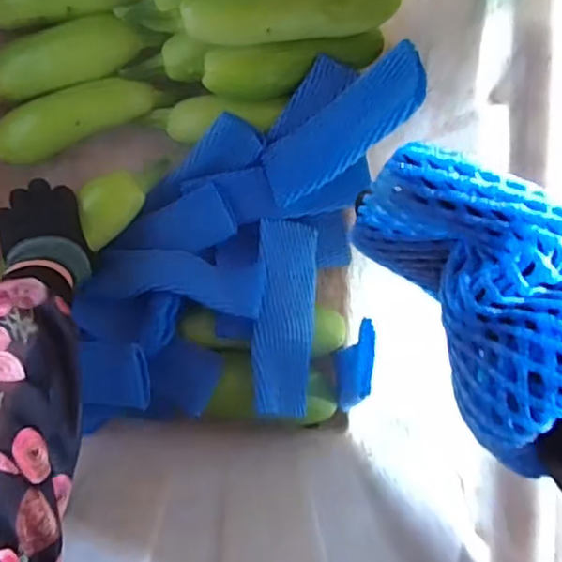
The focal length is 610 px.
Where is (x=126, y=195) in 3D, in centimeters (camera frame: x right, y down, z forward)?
(-16.2, -8.9, 61.1)

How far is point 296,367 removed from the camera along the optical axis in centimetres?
59.8

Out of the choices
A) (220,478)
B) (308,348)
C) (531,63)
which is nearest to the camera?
(531,63)

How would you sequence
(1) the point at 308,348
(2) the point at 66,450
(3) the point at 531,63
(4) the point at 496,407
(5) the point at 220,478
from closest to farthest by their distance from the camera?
(4) the point at 496,407
(3) the point at 531,63
(2) the point at 66,450
(5) the point at 220,478
(1) the point at 308,348

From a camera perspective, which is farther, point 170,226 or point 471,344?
point 170,226

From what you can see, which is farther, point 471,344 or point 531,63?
point 531,63

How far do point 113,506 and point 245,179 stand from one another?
12.42 inches

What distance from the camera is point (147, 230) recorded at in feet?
2.02

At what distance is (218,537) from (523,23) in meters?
0.37

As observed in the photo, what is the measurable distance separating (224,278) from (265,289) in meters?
0.04

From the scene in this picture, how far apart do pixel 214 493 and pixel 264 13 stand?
40.0 centimetres

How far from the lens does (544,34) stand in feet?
1.00

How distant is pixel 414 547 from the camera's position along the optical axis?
44.1 cm

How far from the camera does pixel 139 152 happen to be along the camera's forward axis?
0.65m

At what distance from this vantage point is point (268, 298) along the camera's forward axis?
1.926ft

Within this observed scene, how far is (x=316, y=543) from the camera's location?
1.446 feet

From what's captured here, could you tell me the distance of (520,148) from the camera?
12.68 inches

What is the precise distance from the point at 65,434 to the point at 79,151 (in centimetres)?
34.6

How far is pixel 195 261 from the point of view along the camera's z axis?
0.60 meters

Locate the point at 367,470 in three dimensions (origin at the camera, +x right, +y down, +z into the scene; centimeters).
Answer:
(6.7, 15.6, 55.2)

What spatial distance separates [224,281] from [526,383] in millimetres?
399

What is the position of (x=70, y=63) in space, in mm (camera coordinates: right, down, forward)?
(-213, -221, 575)

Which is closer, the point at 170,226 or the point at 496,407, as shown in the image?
the point at 496,407
